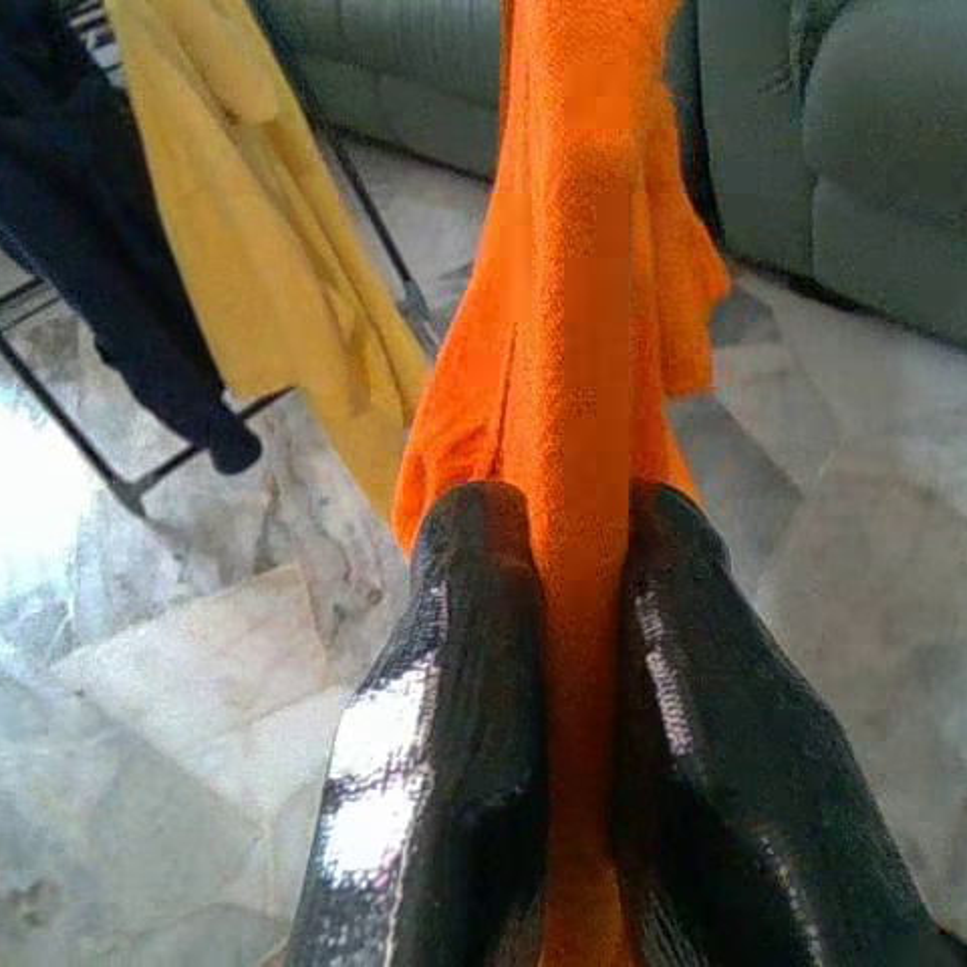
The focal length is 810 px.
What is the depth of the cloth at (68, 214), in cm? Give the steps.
Real span ≈ 10.7 cm
Edge pixels: (13, 255), (144, 161)
Span in pixels = sqrt((144 - 13)^2 + (255 - 161)^2) = 161 px
Depth = focal length * real span / span in pixels = 810 * 10.7 / 161 = 53.8 cm
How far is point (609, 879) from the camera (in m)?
0.07
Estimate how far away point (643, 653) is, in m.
0.07
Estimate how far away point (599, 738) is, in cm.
7.2
